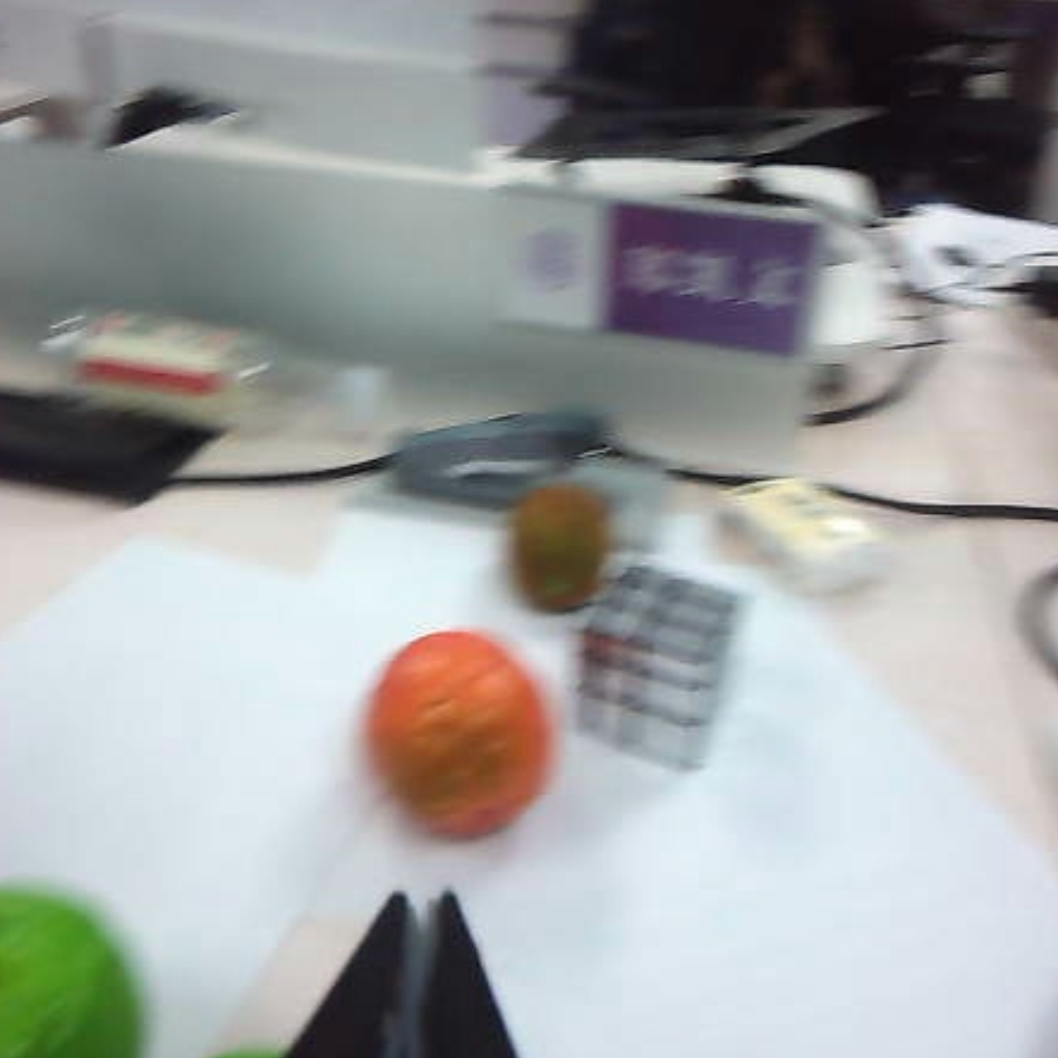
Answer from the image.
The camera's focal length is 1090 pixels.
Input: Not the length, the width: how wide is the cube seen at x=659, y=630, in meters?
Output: About 0.06 m, judging by the image.
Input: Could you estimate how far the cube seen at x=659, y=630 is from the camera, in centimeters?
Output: I'd say 45 cm.
